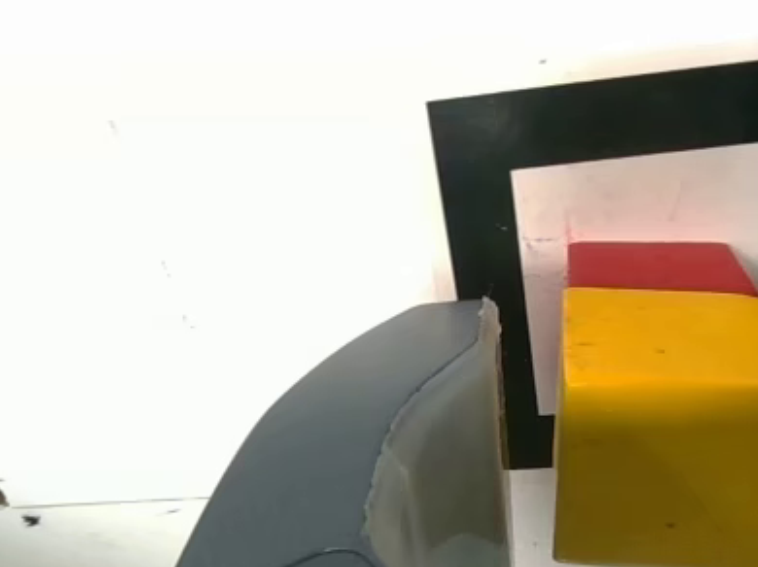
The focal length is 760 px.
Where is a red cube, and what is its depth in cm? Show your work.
Pixel: (657, 266)
Opposite edges: (569, 261), (747, 270)
Size in the image = √((747 - 569)² + (270 - 261)²) = 178 px
True size ≈ 4.0 cm
Depth = focal length × true size / size in the image = 760 × 4.0 / 178 = 17.1 cm
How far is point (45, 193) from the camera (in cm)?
19.7
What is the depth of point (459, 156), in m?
0.185
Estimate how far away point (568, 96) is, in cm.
17.6
